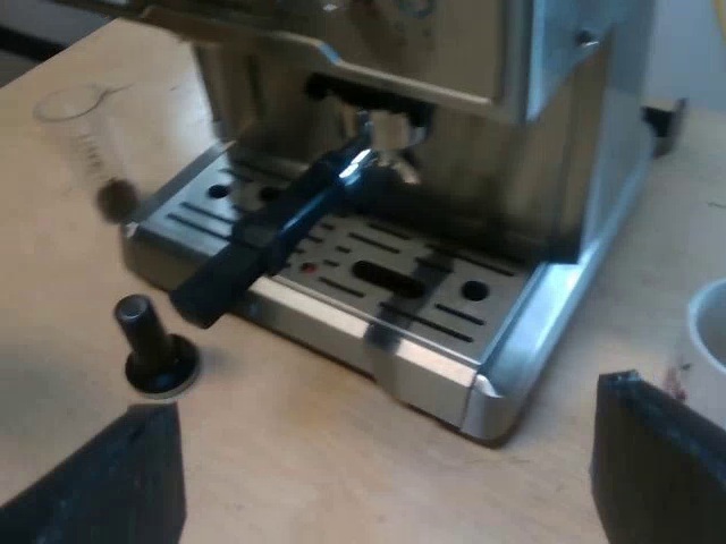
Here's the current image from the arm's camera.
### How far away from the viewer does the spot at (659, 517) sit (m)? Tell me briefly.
The distance from the camera to the spot at (659, 517) is 0.089 m.

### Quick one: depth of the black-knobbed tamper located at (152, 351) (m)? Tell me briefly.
The camera is separated from the black-knobbed tamper located at (152, 351) by 0.465 m.

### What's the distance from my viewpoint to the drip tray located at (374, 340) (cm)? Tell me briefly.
The distance between the lens and the drip tray located at (374, 340) is 43.6 cm.

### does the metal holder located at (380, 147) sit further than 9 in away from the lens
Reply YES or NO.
YES

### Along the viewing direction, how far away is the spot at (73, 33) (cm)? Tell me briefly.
From where the picture was taken, the spot at (73, 33) is about 224.4 cm away.

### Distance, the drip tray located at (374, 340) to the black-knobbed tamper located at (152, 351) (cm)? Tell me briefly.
The drip tray located at (374, 340) and the black-knobbed tamper located at (152, 351) are 15.2 cm apart.

